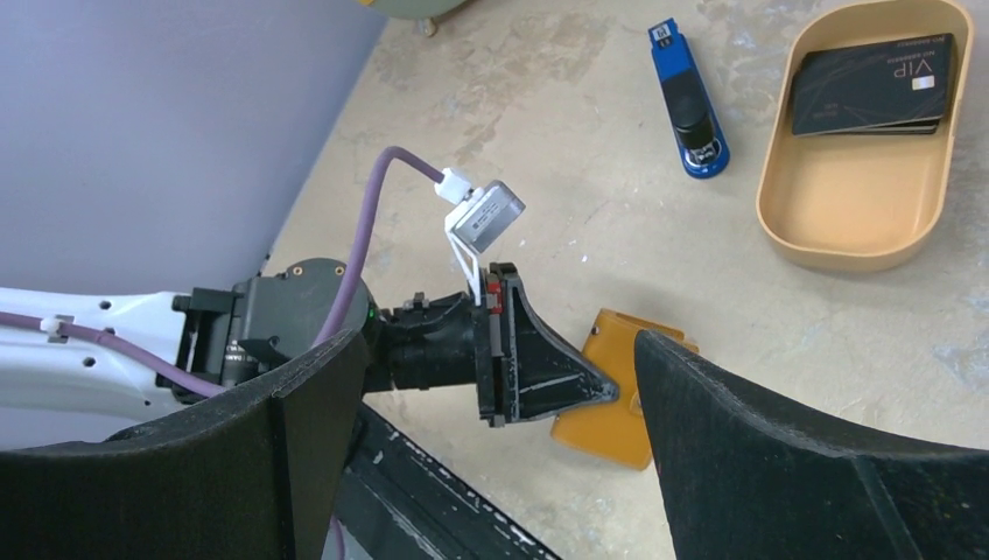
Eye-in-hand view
how far do the fingers have to go forward to get to the point at (858, 223)
(in centimeters) No need to be exact. Digits only.
17
Tell me the sideways distance I'd have to cover to line up with the point at (858, 223). (in centimeters) No need to be exact. Digits only. Use signs: + is right.
+25
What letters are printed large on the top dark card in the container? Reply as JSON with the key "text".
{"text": "VIP"}
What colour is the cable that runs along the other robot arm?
The cable is purple.
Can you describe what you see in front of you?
A robot arm with a pointed black gripper reaches in from the left, its tip at a flat orange-yellow object on a mottled, pale surface. Further off are a blue stapler-like item and a rounded container with some dark cards inside. The dark jaws of your own gripper frame the bottom of the view.
